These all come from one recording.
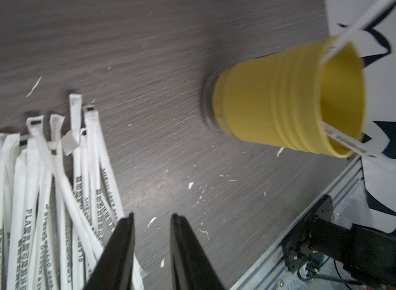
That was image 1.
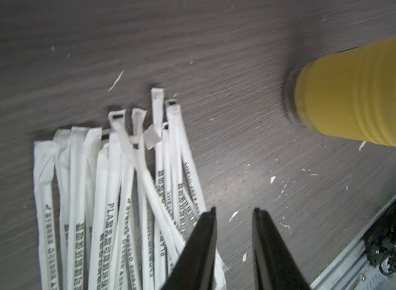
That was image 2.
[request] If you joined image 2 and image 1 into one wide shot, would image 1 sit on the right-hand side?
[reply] yes
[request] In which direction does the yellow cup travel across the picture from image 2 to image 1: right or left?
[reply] left
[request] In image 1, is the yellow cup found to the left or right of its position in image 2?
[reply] left
